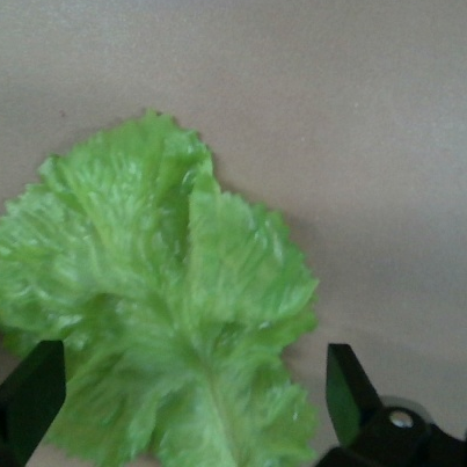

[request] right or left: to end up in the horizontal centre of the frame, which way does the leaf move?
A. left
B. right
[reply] B. right
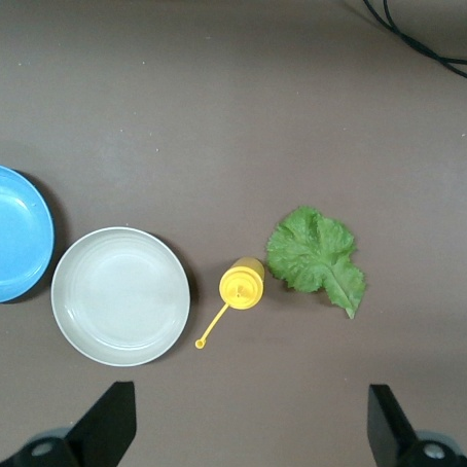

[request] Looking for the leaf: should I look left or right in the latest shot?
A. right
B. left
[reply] A. right
